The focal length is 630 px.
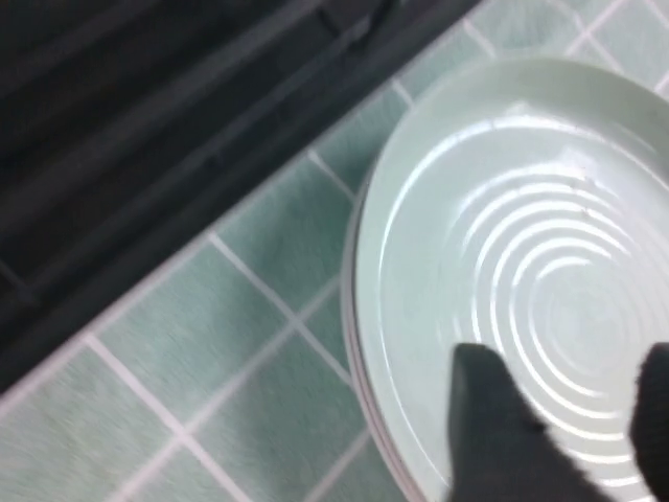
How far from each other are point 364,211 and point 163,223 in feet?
0.198

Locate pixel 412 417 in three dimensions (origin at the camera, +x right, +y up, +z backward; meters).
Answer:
(0.025, -0.046, -0.184)

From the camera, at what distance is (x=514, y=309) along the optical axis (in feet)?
0.706

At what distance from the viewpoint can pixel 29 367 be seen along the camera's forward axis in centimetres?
17.4

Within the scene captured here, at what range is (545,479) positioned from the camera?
0.068 meters

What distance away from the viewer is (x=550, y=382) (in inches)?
8.30

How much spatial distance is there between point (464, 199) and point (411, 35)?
0.072 metres

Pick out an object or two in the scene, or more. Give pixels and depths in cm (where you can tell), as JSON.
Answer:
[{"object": "rack", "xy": [158, 124]}, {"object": "ringed plate", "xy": [522, 242], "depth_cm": 22.4}]

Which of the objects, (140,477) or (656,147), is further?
(656,147)

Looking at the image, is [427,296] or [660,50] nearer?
[427,296]

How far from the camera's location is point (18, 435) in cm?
17.1

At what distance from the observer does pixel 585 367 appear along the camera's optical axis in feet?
0.711

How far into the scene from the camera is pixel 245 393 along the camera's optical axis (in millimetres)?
188

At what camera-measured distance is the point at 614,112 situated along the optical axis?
0.241 metres

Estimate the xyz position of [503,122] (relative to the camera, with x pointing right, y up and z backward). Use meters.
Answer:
(0.064, 0.050, -0.231)

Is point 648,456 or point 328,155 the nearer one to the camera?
point 648,456

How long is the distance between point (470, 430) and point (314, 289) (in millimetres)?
126

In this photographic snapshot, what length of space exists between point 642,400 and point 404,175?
0.354 ft
